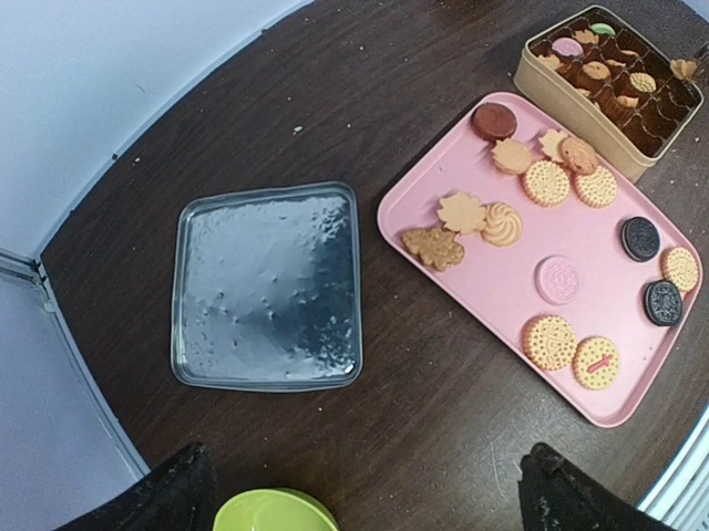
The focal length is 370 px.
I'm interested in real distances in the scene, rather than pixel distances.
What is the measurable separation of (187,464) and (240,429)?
0.843 ft

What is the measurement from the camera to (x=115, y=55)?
32.0 cm

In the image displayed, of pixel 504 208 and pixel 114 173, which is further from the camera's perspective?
pixel 114 173

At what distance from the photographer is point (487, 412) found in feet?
0.962

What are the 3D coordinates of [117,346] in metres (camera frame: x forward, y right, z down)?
(0.340, -0.267, 0.076)

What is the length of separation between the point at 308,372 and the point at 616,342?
0.935 ft

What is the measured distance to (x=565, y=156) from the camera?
316 mm

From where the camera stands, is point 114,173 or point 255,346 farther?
point 114,173

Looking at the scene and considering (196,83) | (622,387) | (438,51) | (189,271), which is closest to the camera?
(622,387)

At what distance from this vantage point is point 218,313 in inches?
13.10

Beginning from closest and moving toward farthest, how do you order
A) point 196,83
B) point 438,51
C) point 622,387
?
point 622,387
point 438,51
point 196,83

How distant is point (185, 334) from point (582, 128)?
449mm

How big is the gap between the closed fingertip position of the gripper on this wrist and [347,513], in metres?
0.247

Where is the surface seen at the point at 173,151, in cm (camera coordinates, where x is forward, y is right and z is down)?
(39.0, -22.9, -15.1)

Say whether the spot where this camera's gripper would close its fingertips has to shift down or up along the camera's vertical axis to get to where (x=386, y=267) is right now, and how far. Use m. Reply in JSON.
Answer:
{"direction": "up", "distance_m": 0.062}

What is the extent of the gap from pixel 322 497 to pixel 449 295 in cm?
21.2

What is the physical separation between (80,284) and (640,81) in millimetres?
698

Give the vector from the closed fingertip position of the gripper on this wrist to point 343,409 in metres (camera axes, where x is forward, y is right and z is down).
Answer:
(0.213, -0.019, 0.061)

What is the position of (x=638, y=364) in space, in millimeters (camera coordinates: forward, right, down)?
(282, 261, 83)

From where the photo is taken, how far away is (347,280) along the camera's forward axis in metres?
0.328

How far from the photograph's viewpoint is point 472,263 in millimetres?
320

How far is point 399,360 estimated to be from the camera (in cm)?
31.1

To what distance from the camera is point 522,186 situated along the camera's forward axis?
331 millimetres

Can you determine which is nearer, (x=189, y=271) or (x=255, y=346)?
(x=255, y=346)

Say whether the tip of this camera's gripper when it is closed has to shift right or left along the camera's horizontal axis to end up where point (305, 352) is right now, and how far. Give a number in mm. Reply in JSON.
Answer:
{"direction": "left", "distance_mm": 53}

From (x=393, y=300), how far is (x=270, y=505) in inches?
8.37

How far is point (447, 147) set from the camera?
0.348 m
